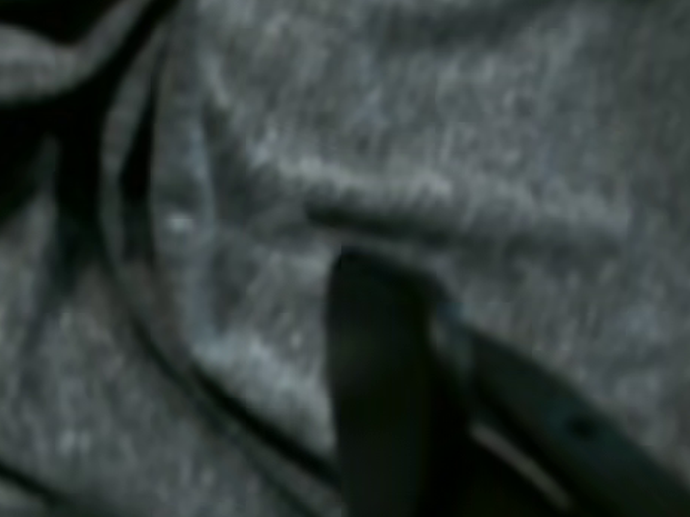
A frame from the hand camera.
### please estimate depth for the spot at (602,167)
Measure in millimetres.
210 mm from the camera.

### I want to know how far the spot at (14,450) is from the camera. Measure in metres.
Depth: 0.134 m.

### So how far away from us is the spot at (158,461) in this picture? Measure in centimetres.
14.3 cm.

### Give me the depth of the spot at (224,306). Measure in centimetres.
About 14.6 cm.

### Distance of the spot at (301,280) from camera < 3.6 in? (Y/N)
N

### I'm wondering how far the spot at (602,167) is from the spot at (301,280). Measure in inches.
The distance is about 3.4 in.

